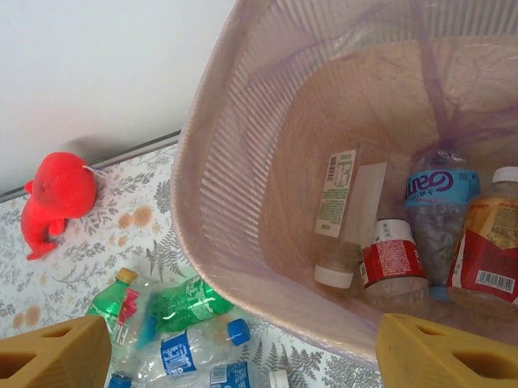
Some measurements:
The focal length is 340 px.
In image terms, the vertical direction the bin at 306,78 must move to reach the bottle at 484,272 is down.
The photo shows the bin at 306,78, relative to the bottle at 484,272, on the left.
